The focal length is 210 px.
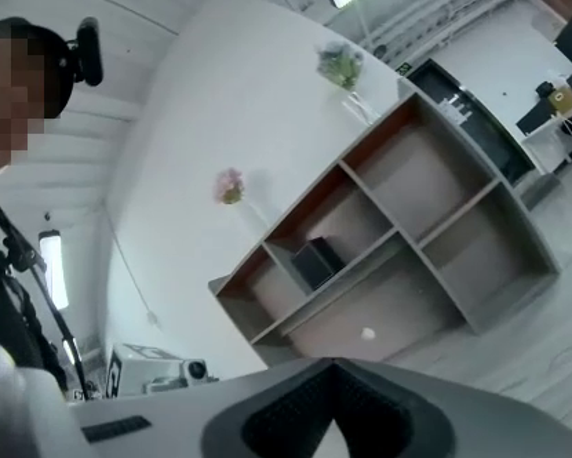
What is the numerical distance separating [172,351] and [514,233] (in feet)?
6.287

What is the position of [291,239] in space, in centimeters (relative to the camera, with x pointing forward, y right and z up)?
(68.9, 1.7, -3.3)

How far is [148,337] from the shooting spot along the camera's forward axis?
59.30 inches

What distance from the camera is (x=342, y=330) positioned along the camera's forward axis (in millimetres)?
626

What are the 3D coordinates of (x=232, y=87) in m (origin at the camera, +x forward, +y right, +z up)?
(0.831, -0.247, 0.599)

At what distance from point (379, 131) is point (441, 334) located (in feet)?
1.902

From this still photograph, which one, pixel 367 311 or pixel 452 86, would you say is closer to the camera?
pixel 367 311

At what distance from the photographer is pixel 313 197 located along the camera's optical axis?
1.839ft

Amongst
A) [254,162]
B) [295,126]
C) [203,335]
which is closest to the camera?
[295,126]

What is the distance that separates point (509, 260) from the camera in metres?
0.355

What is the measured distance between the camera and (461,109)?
2.267 metres

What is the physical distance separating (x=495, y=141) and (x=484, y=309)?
337.6 cm

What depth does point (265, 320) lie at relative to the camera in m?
0.750

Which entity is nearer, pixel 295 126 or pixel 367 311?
pixel 367 311

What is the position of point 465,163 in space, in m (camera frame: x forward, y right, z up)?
(0.395, 0.434, 0.183)

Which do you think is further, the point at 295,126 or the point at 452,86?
the point at 452,86

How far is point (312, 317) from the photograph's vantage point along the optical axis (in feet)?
2.230

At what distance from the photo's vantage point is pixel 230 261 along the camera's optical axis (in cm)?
88.1

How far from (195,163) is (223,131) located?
21.3 centimetres

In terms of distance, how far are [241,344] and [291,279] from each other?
1.934ft

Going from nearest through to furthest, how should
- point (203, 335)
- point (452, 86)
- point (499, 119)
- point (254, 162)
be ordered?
point (254, 162) < point (203, 335) < point (499, 119) < point (452, 86)

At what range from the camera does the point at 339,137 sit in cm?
61.7

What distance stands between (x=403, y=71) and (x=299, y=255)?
3.030 meters
